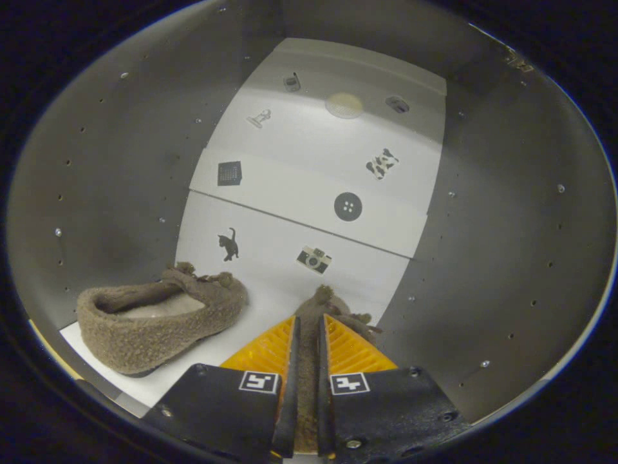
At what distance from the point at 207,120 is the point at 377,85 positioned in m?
0.283

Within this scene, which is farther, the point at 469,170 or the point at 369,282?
the point at 369,282

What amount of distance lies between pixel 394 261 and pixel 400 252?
0.053 ft

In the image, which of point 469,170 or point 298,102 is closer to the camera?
point 469,170

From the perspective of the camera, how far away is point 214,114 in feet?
0.771

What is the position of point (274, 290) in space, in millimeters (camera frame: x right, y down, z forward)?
(-48, 93, 275)

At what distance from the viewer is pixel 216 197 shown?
0.883 feet

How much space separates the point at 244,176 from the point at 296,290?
193 millimetres

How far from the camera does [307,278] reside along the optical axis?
27.4 cm

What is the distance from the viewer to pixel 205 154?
0.262m

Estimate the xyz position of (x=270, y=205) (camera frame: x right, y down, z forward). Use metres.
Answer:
(-0.050, -0.039, 0.268)

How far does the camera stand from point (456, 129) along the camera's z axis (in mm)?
212

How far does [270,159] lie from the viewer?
0.865 ft

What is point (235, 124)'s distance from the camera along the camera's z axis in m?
0.259

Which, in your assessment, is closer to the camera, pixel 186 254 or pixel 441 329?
pixel 441 329

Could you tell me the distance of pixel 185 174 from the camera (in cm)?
24.5

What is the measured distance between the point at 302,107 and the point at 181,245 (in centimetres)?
30.4

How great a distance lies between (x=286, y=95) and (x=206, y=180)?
0.648ft

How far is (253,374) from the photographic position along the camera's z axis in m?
0.065

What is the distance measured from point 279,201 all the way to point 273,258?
88mm

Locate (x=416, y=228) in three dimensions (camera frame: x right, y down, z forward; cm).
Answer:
(15.2, -0.6, 26.4)
